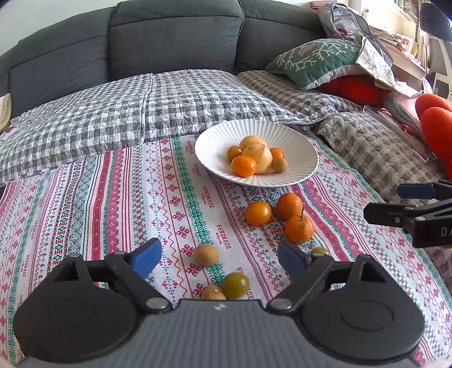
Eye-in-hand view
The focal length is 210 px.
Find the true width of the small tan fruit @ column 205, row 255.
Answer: Approximately 3.0 centimeters.
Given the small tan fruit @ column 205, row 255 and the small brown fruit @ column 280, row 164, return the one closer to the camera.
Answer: Going with the small tan fruit.
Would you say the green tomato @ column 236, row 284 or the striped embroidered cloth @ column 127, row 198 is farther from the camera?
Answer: Farther: the striped embroidered cloth
